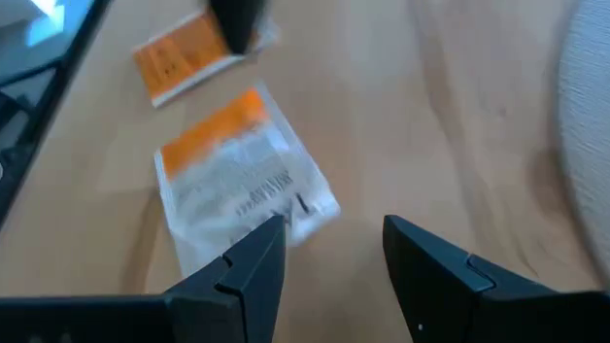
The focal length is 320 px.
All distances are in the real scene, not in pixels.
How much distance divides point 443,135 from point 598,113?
0.173 feet

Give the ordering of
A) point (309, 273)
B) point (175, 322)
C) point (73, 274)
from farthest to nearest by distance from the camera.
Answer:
point (73, 274), point (309, 273), point (175, 322)

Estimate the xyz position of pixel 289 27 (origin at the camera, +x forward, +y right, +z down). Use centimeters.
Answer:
(18.1, -0.9, -8.3)

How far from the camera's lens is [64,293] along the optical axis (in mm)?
132

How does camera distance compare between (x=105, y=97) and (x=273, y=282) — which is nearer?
(x=273, y=282)

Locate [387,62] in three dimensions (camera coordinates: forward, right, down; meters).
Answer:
(0.148, 0.039, -0.052)

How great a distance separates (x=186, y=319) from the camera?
0.04 metres

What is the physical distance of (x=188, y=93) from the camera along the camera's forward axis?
0.17 metres

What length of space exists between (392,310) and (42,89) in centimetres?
25.5

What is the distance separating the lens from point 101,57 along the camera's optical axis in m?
0.22

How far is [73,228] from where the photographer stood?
0.15 metres

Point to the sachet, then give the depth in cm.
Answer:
(238, 177), 13.7 cm

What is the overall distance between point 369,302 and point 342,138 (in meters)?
0.07

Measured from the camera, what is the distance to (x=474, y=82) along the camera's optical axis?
130mm

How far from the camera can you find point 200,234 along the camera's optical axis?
0.13 m

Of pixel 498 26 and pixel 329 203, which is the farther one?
pixel 498 26

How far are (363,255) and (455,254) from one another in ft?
0.13

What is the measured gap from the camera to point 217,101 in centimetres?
16.6
